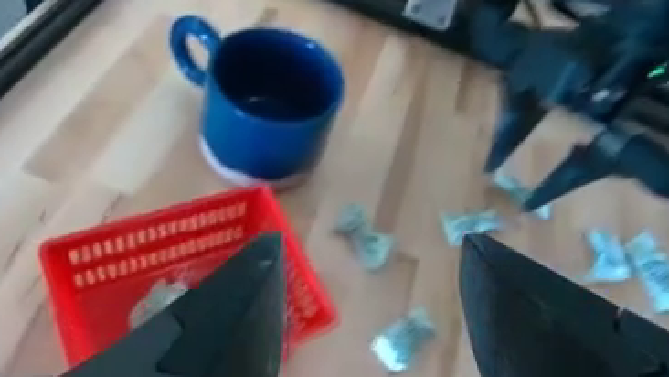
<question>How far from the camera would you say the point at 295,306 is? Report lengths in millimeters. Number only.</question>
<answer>402</answer>
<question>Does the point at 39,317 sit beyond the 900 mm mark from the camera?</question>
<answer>nope</answer>
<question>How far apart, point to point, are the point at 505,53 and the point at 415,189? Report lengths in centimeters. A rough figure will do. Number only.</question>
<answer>14</answer>
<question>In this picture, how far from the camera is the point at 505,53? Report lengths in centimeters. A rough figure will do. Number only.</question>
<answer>46</answer>
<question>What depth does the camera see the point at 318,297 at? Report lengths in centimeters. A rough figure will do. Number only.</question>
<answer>38</answer>
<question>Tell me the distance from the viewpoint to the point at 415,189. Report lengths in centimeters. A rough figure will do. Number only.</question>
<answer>52</answer>
